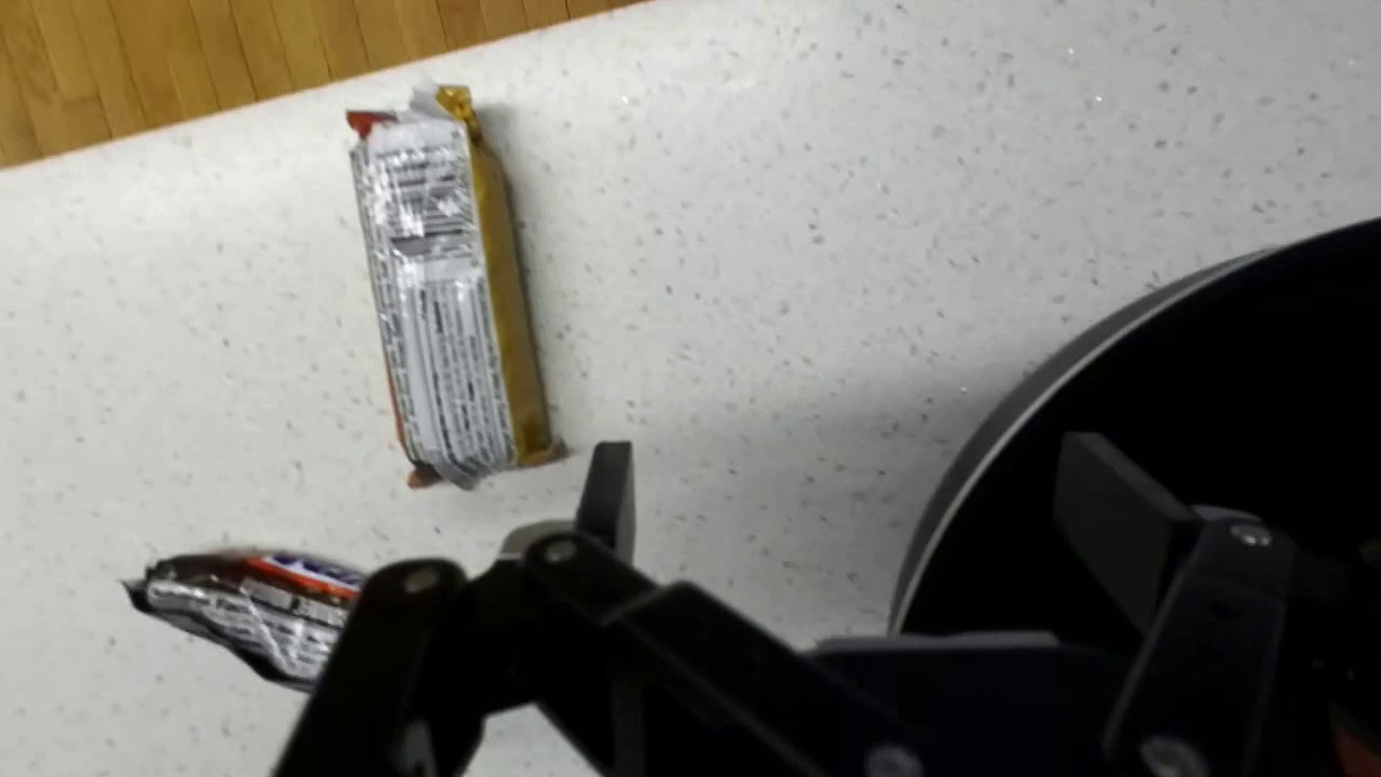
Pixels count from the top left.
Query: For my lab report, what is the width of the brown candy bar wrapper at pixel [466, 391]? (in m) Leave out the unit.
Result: 0.042
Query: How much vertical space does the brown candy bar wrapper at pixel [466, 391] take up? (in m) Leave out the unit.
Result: 0.027
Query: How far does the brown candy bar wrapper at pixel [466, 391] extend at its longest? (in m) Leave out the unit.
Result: 0.113
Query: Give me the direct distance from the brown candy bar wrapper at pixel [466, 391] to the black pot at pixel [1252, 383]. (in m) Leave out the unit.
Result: 0.233
